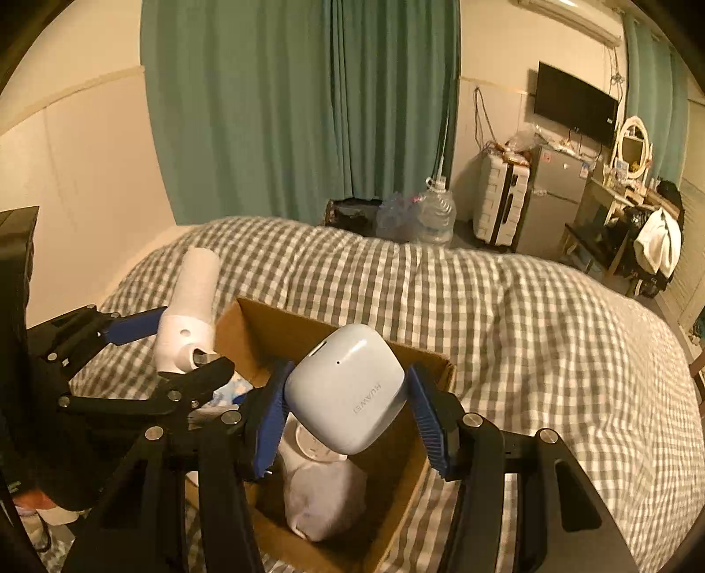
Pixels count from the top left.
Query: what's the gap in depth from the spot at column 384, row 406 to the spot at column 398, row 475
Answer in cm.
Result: roughly 11.8 centimetres
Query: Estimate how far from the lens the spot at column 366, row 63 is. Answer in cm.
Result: roughly 147.6 centimetres
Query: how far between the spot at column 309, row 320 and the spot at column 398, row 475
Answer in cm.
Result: roughly 17.5 centimetres
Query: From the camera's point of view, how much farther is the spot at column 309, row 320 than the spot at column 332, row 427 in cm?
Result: roughly 14.0 centimetres
